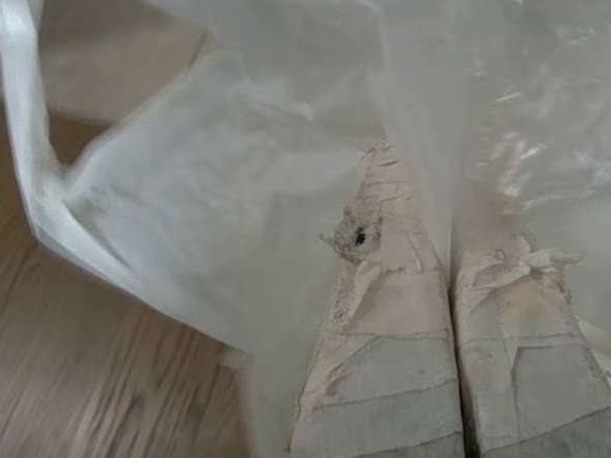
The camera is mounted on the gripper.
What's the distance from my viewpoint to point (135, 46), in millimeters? 930mm
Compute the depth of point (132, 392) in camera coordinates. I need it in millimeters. 741mm
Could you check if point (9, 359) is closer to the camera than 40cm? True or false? false
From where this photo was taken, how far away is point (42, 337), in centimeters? 78.2cm
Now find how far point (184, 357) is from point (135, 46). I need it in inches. 17.5in
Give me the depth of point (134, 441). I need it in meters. 0.721m
